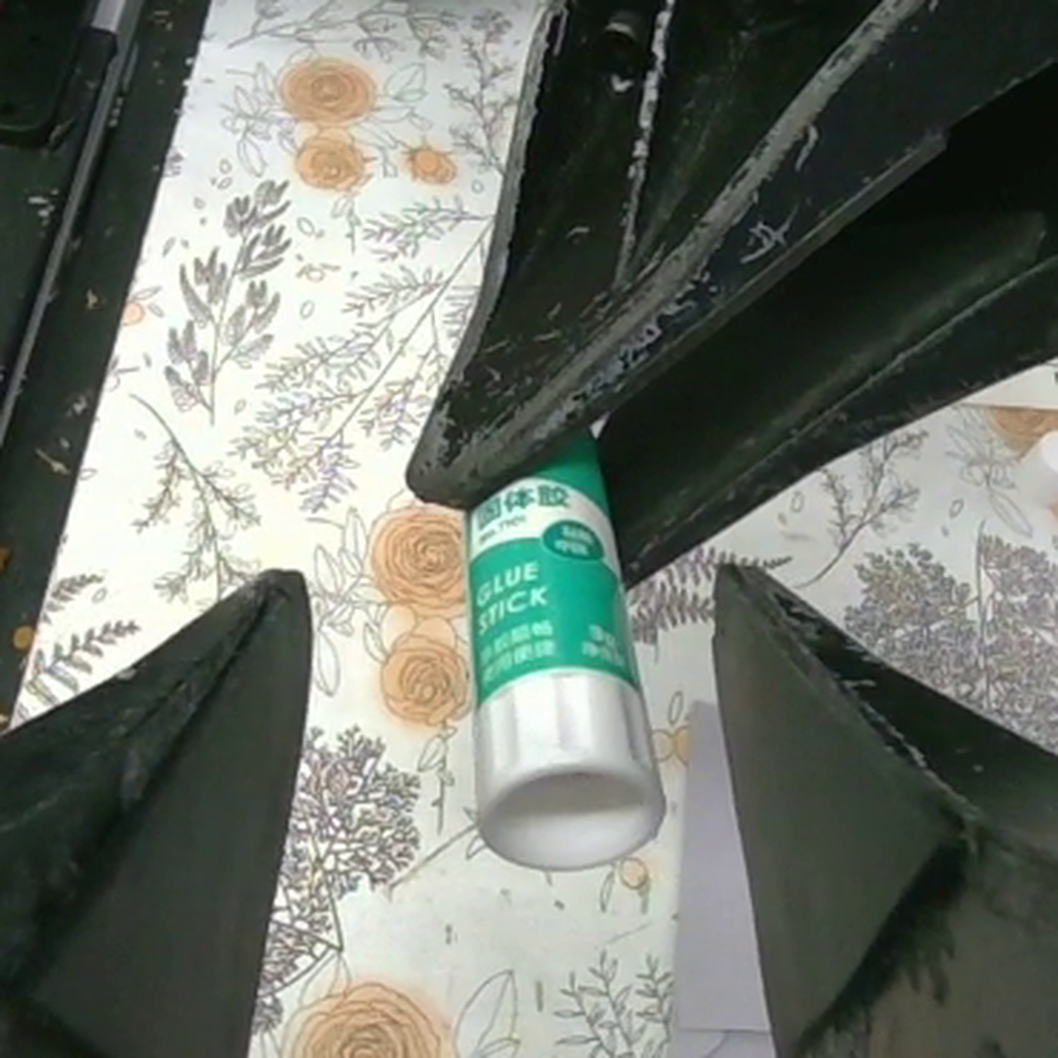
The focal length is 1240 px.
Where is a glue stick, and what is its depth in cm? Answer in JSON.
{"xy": [559, 730], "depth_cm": 12.5}
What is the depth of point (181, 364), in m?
0.419
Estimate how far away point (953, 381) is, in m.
0.162
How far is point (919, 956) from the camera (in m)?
0.072
